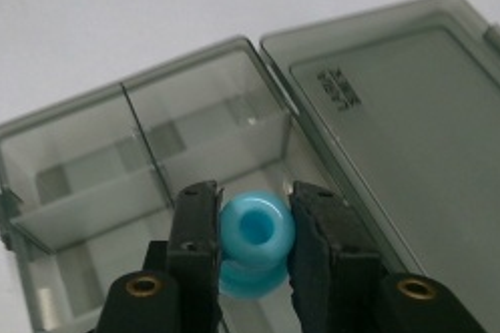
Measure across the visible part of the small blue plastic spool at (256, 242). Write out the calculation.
Real size ≈ 2.5 cm
Opposite edges: (255, 298), (258, 192)
Size in the image = sqrt((258 - 255)^2 + (298 - 192)^2) = 106 px
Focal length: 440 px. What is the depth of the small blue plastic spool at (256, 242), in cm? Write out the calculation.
Depth = focal length * real size / size in the image = 440 * 2.5 / 106 = 10.4 cm
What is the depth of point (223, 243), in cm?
9.7
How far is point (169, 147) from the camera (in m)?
0.235
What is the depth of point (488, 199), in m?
0.209
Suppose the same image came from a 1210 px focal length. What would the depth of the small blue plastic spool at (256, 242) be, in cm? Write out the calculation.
Depth = focal length * real size / size in the image = 1210 * 2.5 / 106 = 28.5 cm
